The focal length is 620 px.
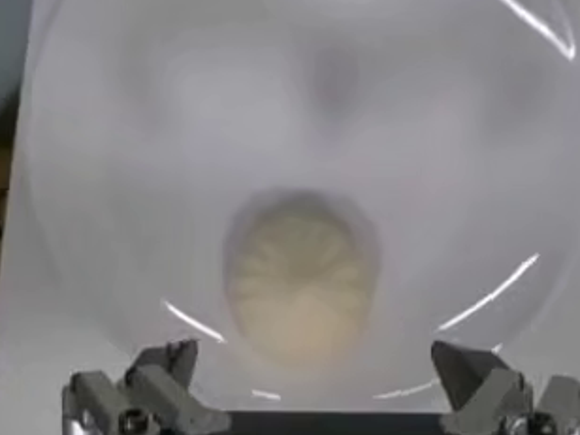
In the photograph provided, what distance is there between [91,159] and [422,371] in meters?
0.227

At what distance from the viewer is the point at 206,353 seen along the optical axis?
356 millimetres

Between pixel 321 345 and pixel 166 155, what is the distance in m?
0.139

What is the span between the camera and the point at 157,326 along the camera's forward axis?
1.149 feet

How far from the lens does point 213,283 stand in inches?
14.10

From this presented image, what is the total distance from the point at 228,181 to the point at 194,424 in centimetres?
22.3

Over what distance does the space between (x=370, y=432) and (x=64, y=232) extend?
23.9 centimetres

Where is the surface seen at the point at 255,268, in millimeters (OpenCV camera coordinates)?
(-19, 27, 334)

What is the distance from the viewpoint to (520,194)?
369 millimetres

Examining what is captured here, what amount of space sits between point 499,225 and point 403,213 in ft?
0.191

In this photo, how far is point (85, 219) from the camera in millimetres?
344

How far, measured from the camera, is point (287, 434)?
15.6 cm

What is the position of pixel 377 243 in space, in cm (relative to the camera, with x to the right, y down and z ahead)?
(5.2, 1.6, 36.7)

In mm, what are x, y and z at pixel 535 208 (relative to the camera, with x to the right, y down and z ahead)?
(147, -6, 368)

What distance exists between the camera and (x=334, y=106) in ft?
1.196

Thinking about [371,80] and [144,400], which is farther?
[371,80]

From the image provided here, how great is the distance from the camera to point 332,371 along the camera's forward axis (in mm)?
357

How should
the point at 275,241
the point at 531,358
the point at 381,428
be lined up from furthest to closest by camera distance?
the point at 531,358
the point at 275,241
the point at 381,428

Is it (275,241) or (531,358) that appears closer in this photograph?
(275,241)

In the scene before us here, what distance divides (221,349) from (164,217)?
0.083 m

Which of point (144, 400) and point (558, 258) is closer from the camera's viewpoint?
point (144, 400)

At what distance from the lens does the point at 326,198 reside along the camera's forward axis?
365mm

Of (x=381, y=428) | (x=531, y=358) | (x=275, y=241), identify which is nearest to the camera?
(x=381, y=428)
